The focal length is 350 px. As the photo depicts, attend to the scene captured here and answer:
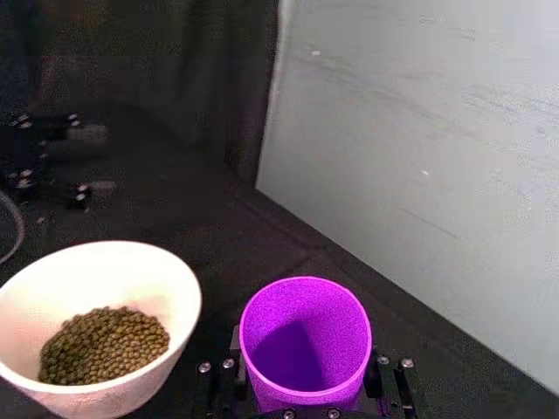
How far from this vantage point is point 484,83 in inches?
21.98

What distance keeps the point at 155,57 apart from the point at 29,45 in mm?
228

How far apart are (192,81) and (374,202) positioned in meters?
0.507

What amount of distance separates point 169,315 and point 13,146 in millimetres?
205

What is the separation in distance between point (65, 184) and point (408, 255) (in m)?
0.652

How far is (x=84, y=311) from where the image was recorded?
0.963ft

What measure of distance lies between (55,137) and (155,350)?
236 millimetres

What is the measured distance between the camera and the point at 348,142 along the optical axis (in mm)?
760

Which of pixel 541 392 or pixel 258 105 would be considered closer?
pixel 541 392

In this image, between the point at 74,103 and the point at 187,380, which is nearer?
the point at 187,380

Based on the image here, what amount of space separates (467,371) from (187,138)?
768 mm

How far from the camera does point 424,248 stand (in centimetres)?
71.1

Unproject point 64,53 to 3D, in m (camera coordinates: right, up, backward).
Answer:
(-0.426, 0.312, -0.677)

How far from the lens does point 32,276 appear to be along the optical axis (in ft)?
0.827

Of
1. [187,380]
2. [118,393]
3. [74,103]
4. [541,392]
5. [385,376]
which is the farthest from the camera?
[74,103]

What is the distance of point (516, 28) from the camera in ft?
1.680

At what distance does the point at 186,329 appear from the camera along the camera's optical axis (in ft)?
0.785

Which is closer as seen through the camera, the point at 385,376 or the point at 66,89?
the point at 385,376

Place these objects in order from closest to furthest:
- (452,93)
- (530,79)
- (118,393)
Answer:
(118,393) → (530,79) → (452,93)

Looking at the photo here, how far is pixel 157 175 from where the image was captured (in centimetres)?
54.9

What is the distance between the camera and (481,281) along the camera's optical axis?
2.136ft

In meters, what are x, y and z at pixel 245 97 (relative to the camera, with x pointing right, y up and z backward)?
(-0.080, 0.275, -0.835)

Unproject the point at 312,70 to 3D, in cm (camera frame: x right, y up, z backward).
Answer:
(7.5, 31.5, -77.2)
